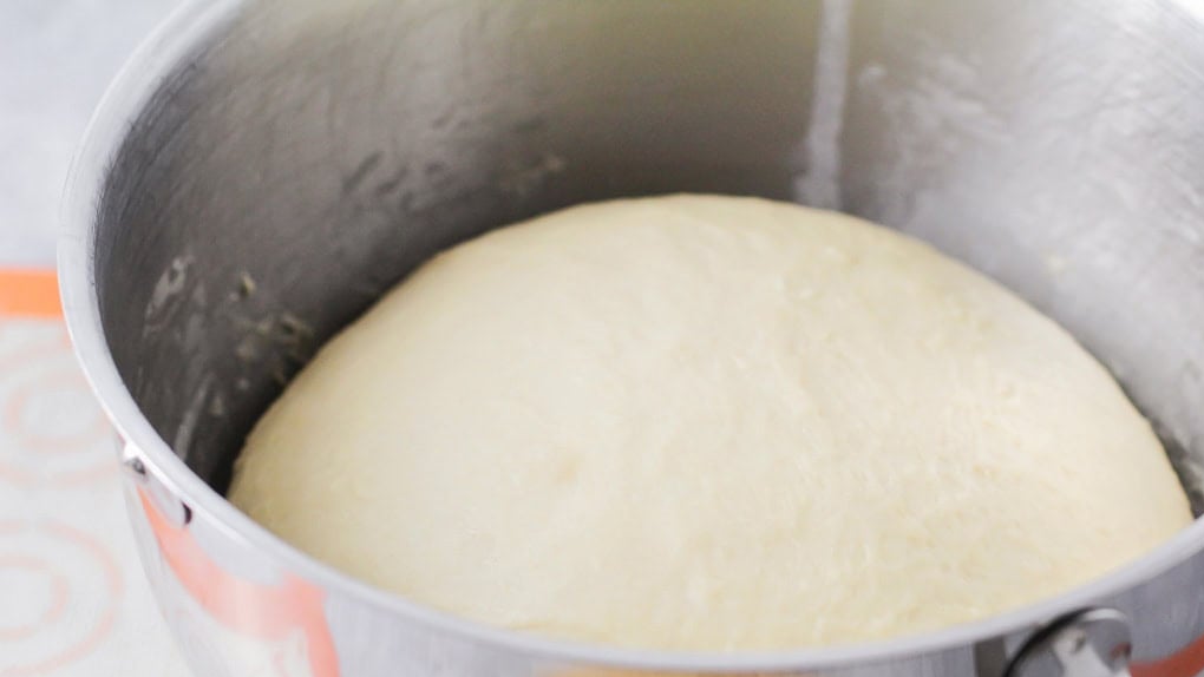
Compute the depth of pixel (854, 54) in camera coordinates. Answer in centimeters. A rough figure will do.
50
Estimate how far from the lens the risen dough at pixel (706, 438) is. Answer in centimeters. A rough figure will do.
43
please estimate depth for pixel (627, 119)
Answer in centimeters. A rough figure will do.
51
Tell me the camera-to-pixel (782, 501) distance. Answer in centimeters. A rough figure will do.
42
